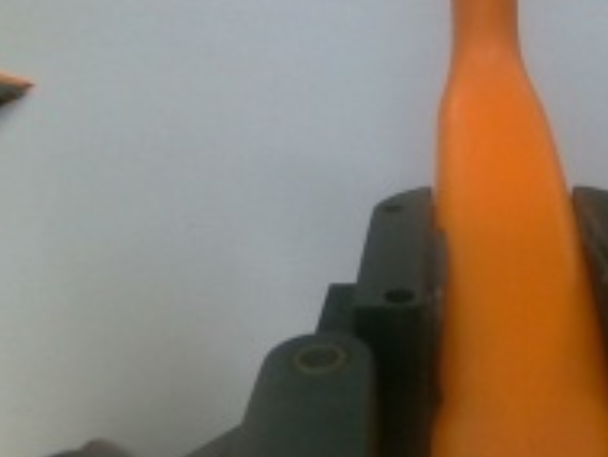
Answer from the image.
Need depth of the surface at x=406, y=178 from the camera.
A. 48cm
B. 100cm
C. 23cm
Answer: C.
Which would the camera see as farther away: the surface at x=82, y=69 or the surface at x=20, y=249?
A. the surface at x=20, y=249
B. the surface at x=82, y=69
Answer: B.
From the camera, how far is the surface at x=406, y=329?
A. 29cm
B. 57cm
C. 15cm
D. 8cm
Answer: D.
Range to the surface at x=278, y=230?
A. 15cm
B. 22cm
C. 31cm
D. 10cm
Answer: B.
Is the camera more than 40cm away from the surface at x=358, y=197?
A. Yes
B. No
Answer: B.
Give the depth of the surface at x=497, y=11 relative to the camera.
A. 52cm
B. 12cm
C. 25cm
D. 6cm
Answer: B.
